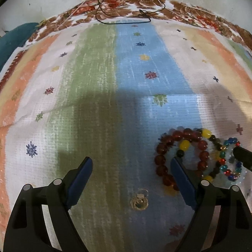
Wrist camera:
The range from the camera to the point at [98, 196] is 4.5in.
The depth at the point at [101, 216] is 4.1in.
The point at [176, 184] is at a depth of 4.4in.
The depth at the point at [173, 51] is 8.5in.
The camera is separated from the point at [140, 192] by 4.6in.
The distance separating the point at [176, 184] and the point at [173, 51] is roughly 10.3in.
